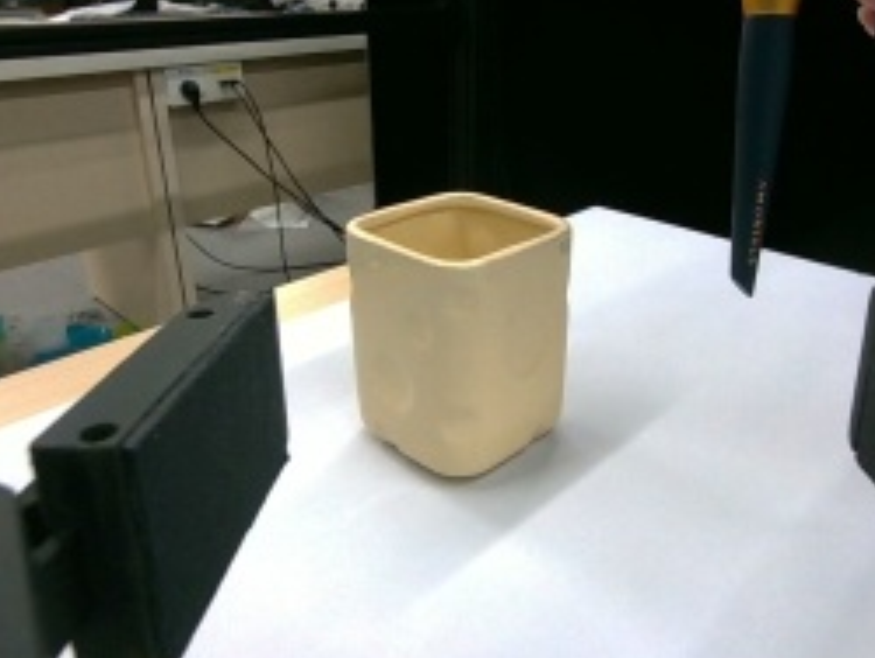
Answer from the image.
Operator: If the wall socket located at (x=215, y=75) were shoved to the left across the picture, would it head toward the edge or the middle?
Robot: the edge
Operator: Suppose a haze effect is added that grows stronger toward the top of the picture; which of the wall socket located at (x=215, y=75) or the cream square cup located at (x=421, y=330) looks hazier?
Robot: the wall socket
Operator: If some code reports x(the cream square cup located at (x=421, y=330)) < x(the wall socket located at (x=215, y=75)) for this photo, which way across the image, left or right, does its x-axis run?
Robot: left
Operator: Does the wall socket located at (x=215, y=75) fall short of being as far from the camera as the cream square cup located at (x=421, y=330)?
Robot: no
